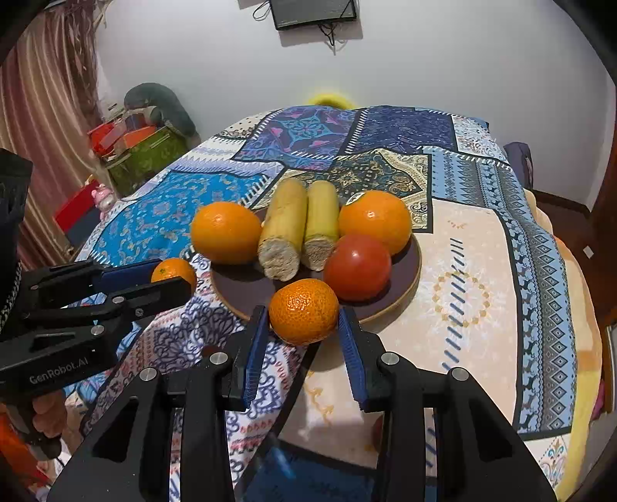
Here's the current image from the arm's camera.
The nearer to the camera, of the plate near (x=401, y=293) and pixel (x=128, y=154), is the plate near (x=401, y=293).
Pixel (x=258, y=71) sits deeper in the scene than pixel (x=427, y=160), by 67.9 centimeters.
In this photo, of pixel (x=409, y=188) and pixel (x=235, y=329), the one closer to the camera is pixel (x=235, y=329).
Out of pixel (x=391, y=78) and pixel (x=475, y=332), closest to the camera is pixel (x=475, y=332).
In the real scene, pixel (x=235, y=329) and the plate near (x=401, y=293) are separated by 13.4 centimeters, point to point.
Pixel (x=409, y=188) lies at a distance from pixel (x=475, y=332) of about 20.4 centimeters.
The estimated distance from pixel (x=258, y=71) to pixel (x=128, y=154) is 87.1 centimeters.
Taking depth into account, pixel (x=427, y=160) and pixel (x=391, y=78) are 94.4 centimeters apart.
